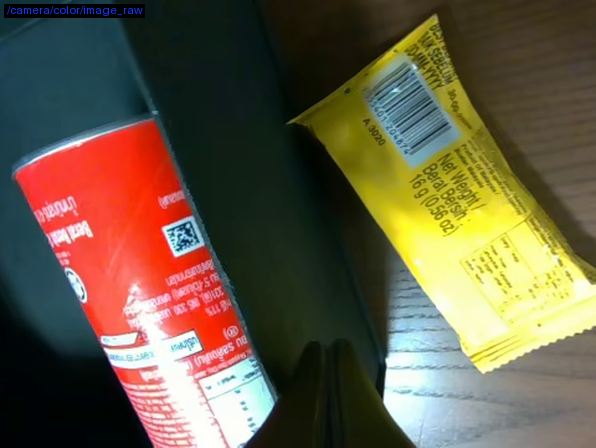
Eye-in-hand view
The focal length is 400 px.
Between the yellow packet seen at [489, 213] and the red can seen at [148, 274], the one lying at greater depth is the yellow packet.
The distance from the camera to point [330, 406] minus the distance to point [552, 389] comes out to -8.3 cm.
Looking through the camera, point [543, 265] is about 12.5 cm away.
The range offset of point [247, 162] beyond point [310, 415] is 4.1 cm.
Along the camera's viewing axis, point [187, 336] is 10.3 cm out.
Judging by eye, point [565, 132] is 12.6 cm from the camera.
